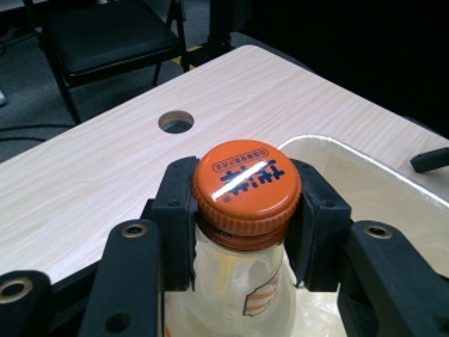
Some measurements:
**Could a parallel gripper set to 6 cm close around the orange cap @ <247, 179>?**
yep

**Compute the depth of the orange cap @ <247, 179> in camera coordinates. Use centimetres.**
around 9 cm

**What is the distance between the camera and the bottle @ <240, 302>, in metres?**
around 0.10 m

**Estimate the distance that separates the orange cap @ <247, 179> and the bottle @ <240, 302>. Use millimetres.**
around 41 mm

